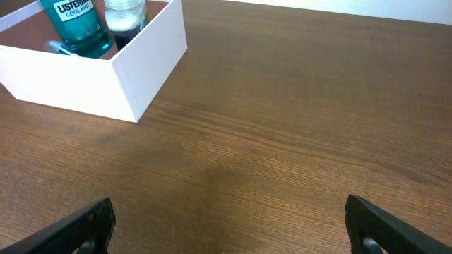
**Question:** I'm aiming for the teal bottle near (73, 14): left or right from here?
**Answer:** Left.

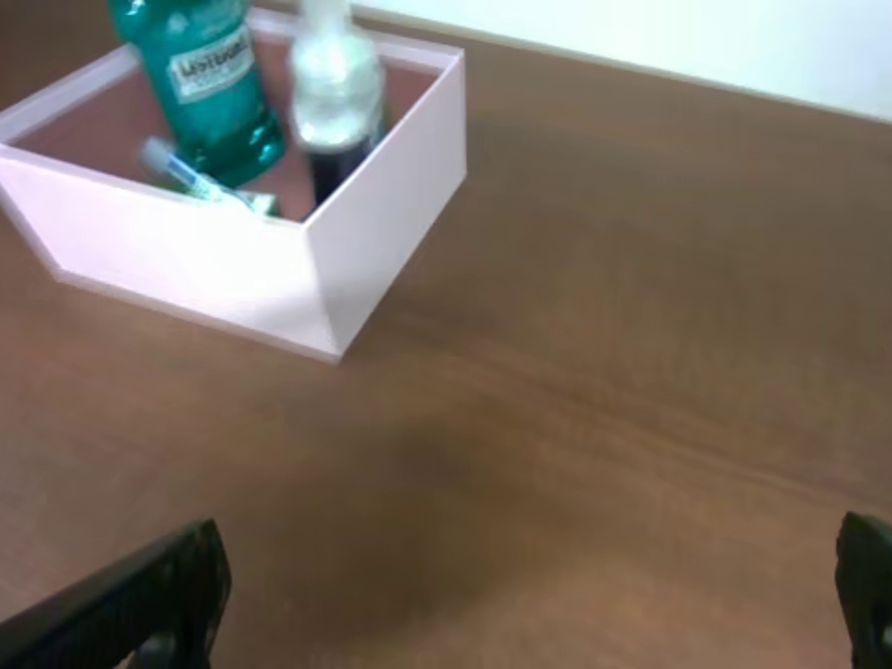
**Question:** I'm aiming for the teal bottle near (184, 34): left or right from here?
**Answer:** Left.

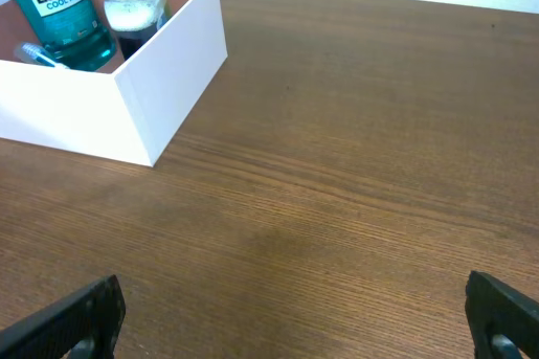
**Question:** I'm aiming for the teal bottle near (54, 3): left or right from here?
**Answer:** Left.

